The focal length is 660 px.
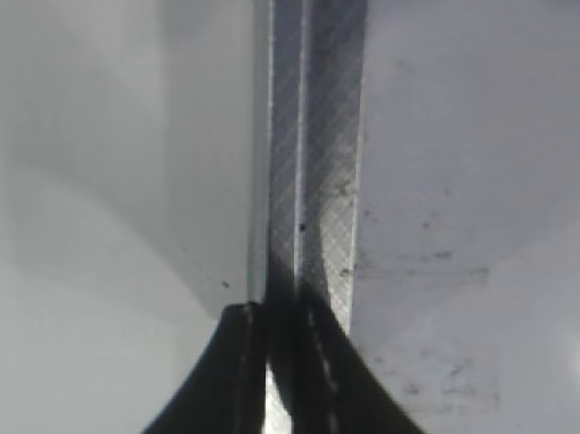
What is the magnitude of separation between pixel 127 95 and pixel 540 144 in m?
0.072

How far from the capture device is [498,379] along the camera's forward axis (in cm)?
13.5

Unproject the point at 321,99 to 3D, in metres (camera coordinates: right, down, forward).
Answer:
(0.005, -0.019, 0.108)

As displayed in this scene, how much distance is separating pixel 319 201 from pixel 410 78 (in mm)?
25

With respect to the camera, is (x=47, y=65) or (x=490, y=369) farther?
(x=490, y=369)

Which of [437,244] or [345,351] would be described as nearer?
[345,351]

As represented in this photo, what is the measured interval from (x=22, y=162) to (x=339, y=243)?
5.7cm

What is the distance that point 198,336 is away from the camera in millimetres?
132

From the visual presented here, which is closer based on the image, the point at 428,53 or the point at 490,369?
the point at 428,53

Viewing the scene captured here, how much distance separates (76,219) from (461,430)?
0.286 ft

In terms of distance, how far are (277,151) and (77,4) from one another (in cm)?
4.0

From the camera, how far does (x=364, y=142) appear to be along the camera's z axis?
111mm

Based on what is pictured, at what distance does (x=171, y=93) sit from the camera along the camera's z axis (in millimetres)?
113

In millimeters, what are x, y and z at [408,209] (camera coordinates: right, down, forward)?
(21, -1, 117)

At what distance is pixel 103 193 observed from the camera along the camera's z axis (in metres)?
0.118

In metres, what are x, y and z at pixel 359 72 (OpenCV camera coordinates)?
(0.011, -0.024, 0.107)

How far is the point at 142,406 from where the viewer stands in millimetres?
137

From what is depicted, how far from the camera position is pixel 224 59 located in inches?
4.42

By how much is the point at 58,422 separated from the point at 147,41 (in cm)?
7.8

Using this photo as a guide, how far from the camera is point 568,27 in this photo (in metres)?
0.111

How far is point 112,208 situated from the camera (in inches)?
4.69
